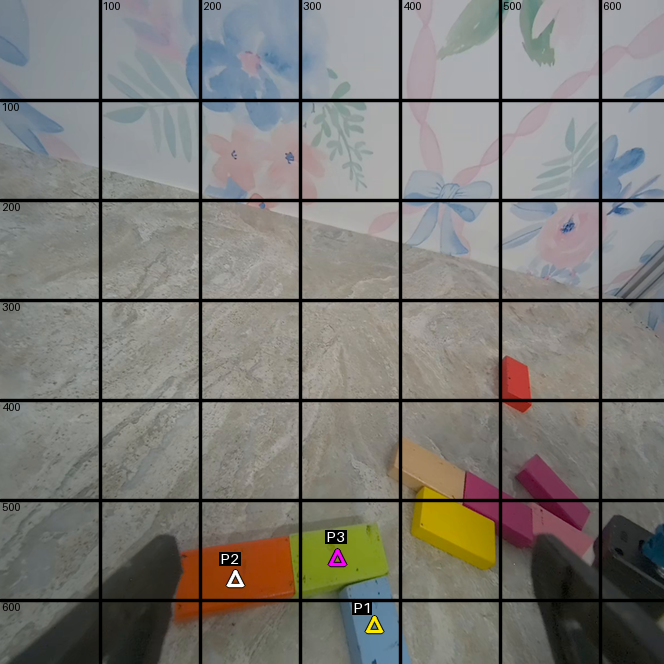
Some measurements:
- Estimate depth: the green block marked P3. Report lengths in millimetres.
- about 222 mm
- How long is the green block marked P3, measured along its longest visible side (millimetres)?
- about 57 mm
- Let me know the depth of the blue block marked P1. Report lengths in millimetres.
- about 206 mm
